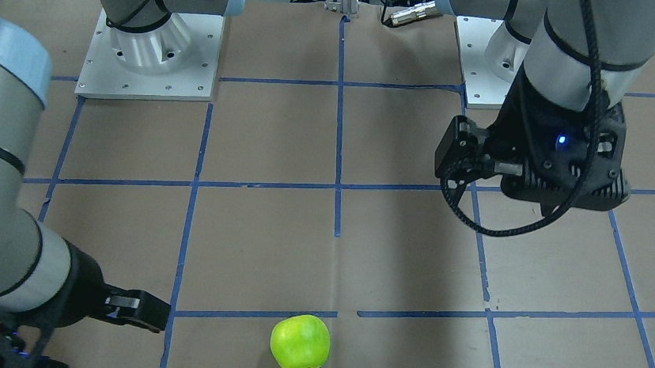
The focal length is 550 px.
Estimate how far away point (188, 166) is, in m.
0.982
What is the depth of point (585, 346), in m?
0.846
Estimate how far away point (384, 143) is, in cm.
102.8
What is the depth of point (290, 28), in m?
1.164
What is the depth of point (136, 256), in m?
0.887
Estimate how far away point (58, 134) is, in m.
0.998
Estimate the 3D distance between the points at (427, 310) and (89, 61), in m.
0.821
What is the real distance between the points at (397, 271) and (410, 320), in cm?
8.8
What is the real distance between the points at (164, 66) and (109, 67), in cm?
11.3
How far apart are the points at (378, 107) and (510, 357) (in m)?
0.532
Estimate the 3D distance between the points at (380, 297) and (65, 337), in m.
0.473
